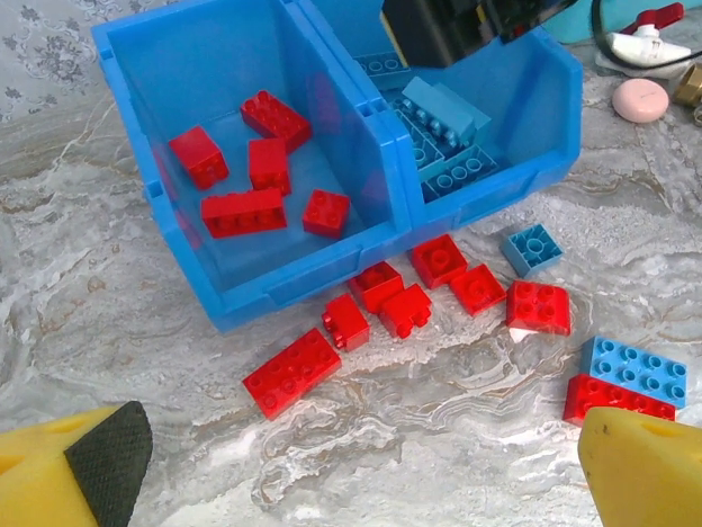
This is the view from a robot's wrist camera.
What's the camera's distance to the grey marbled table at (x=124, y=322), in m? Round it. about 0.34 meters
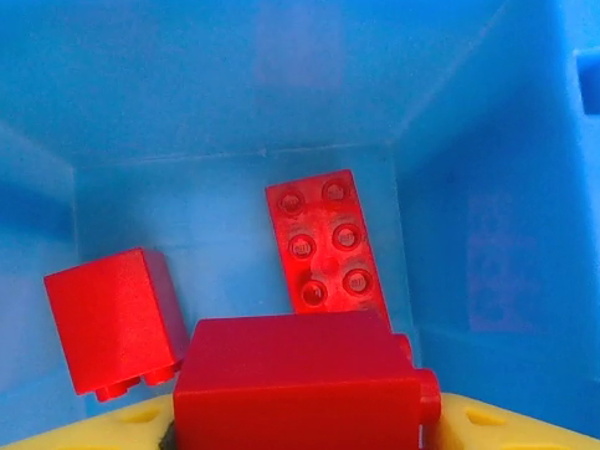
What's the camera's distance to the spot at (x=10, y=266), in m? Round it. about 0.14 meters
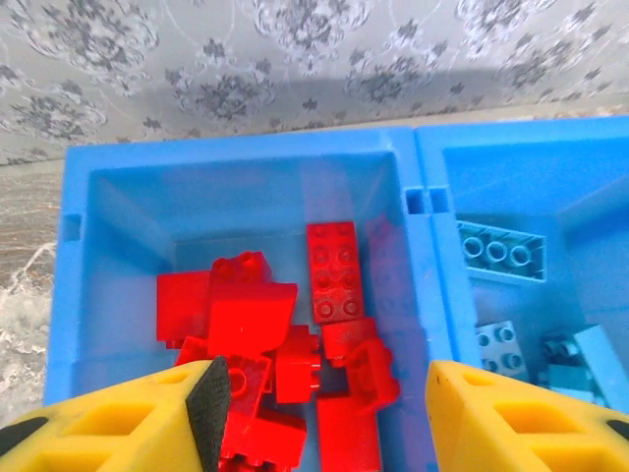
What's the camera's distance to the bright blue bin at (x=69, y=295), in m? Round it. about 0.15 meters
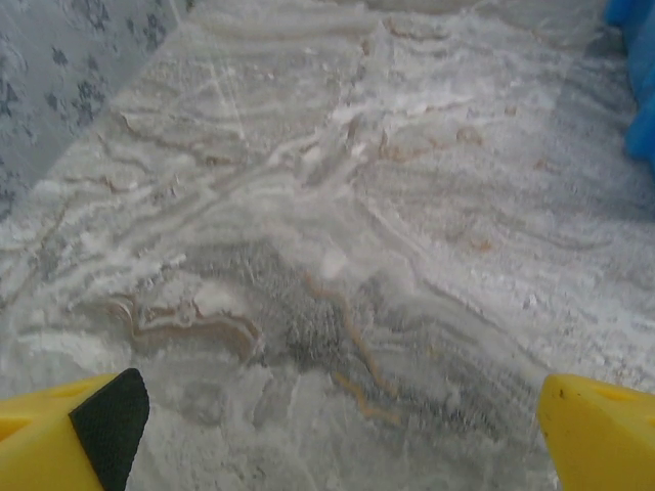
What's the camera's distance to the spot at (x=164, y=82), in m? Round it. about 0.28 meters
